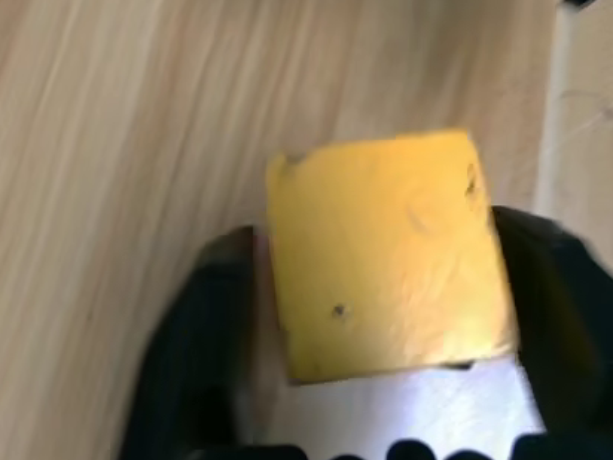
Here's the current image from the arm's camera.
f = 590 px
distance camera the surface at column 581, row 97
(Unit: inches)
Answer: 9.4 in
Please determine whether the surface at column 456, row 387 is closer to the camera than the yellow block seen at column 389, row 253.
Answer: no
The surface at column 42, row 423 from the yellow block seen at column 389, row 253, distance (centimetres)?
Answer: 16.5 cm
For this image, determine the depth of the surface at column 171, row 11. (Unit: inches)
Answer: 9.6 in
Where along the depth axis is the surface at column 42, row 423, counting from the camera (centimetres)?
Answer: 20.9 cm
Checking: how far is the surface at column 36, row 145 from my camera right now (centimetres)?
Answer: 23.1 cm
